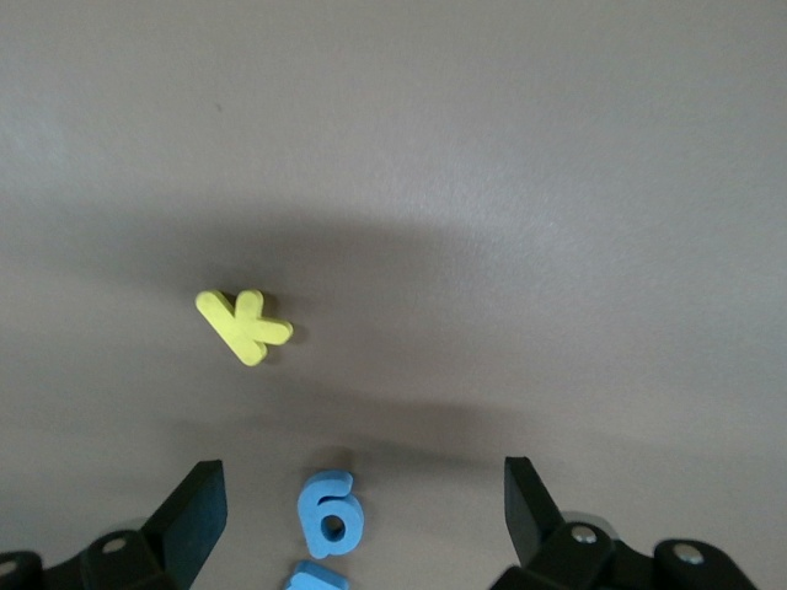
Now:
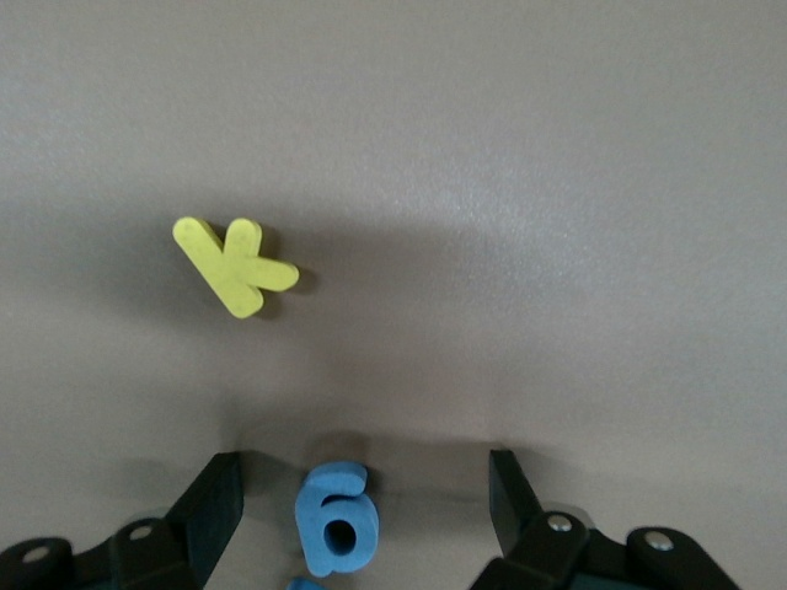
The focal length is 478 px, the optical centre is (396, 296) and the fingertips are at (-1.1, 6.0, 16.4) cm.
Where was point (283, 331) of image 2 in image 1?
[284, 371]
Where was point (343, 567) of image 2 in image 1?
[337, 550]
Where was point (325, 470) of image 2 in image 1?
[319, 477]
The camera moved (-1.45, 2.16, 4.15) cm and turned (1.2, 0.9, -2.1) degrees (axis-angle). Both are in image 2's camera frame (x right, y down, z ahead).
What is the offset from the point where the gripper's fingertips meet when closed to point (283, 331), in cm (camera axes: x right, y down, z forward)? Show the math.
In image 1: (284, 371)
Lens distortion: small
With the camera's turn undone = (284, 371) rotated by (-1.2, -0.9, 2.1) degrees = (273, 377)
Disparity in y = 377 - 331 = 46 px
Pixels from centre = 377 - 296 = 81 px
Depth = (focal length * move down - pixels from centre * move ahead) / disparity = (478 * 2.16 - 81 * 4.15) / 46 = (1032.48 - 336.15) / 46 = 696.33 / 46 = 15.1 cm
Right of the camera = (x - centre x) * depth / focal length = (283 - 396) * 15.1 / 478 = -3.6 cm
Down from the camera = (y - centre y) * depth / focal length = (331 - 296) * 15.1 / 478 = 1.1 cm
Offset = (right, down, depth) - fingertips = (-3.6, 1.1, 15.1) - (-1.1, 6.0, 16.4) = (-2.5, -4.9, -1.3) cm
Would the fingertips close on that exact spot? no
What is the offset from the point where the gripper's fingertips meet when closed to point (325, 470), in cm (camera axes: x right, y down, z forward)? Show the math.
In image 1: (319, 477)
Lens distortion: small
With the camera's turn undone = (319, 477) rotated by (-1.2, -0.9, 2.1) degrees = (304, 486)
Disparity in x = 304 - 325 = -21 px
Pixels from centre = 304 - 396 = -92 px
Depth = (focal length * move right - pixels from centre * move ahead) / disparity = (478 * (-1.45) - (-92) * 4.15) / (-21) = (-693.1 - (-381.8)) / (-21) = -311.3 / (-21) = 14.8 cm
Right of the camera = (x - centre x) * depth / focal length = (325 - 396) * 14.8 / 478 = -2.2 cm
Down from the camera = (y - centre y) * depth / focal length = (470 - 296) * 14.8 / 478 = 5.4 cm
Offset = (right, down, depth) - fingertips = (-2.2, 5.4, 14.8) - (-1.1, 6.0, 16.4) = (-1.1, -0.6, -1.6) cm
Would the fingertips close on that exact spot? yes
